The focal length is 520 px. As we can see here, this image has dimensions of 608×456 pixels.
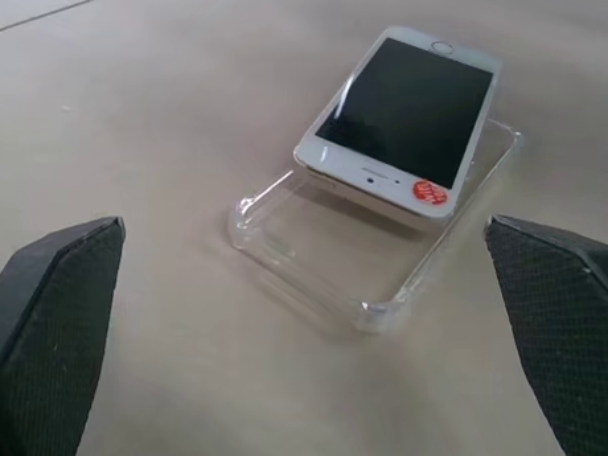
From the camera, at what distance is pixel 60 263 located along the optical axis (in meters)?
0.069

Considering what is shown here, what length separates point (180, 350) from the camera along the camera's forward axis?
129mm

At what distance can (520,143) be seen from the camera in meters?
0.216

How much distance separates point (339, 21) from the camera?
268 mm

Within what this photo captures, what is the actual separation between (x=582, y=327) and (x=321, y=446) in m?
0.064

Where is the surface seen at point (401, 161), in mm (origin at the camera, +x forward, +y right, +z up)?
(180, 33, 23)

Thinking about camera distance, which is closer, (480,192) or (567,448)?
(567,448)

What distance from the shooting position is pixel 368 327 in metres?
0.144

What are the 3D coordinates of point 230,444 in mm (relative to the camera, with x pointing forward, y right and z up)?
(113, -16, -47)

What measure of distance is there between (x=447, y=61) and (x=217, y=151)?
0.358 feet

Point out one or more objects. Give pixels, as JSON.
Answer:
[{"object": "clear plastic phone case", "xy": [365, 258]}]

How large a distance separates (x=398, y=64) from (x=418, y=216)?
0.083 metres

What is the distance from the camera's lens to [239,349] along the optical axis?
13.3 centimetres

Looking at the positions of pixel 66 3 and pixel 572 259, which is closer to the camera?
pixel 572 259

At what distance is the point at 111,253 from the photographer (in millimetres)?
93

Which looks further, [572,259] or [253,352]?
[253,352]

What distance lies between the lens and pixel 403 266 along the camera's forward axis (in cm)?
16.2

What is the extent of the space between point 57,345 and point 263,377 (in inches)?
2.69
